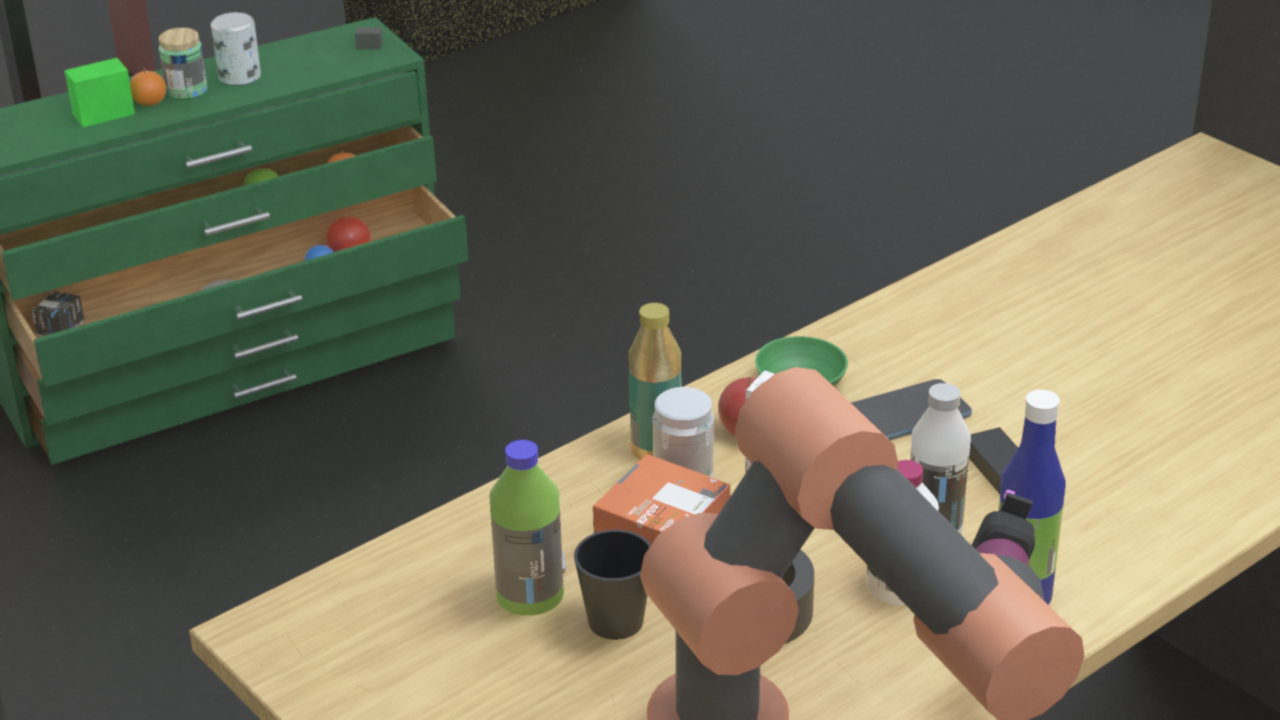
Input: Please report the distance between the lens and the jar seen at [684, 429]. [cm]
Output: 214
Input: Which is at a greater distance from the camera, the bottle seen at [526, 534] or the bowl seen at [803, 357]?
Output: bowl
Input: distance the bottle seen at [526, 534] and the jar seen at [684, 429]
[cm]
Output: 24
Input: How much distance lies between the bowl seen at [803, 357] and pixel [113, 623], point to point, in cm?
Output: 147
